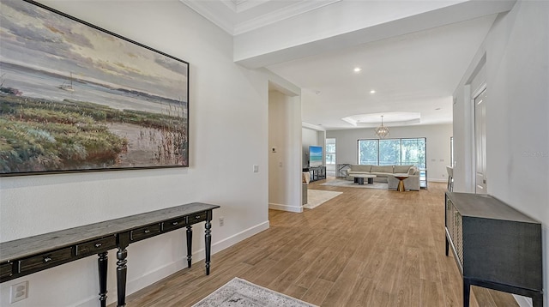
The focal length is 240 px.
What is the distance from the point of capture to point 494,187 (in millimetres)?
2521

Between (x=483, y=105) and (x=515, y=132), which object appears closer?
(x=515, y=132)

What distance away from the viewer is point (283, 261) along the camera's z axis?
289 cm

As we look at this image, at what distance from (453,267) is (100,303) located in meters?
3.41

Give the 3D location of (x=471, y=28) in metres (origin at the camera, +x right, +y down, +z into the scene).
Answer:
(2.33, -1.48, 2.90)

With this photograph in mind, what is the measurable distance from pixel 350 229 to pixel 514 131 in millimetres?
2654

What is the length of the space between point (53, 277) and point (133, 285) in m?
0.64

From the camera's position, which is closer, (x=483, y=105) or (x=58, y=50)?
(x=58, y=50)

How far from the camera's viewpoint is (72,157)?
5.90ft

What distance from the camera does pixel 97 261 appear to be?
1.96 m

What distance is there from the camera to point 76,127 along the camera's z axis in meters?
1.81

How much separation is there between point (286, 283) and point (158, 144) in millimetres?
1860

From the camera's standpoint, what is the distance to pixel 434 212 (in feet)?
17.6

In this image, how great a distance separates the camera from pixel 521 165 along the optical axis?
1.93 meters

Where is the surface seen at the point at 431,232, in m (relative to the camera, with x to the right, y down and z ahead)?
(2.53, 1.28, 3.96)

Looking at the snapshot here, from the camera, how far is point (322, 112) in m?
8.39

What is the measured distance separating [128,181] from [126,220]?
0.36 meters

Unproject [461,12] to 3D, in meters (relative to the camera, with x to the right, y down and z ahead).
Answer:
(1.68, -1.27, 2.20)

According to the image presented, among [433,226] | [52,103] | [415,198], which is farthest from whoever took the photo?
[415,198]

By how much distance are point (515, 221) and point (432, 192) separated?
7.45m

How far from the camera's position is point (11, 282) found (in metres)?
1.55

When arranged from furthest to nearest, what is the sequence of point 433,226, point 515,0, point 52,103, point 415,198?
1. point 415,198
2. point 433,226
3. point 515,0
4. point 52,103

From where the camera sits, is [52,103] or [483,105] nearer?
[52,103]
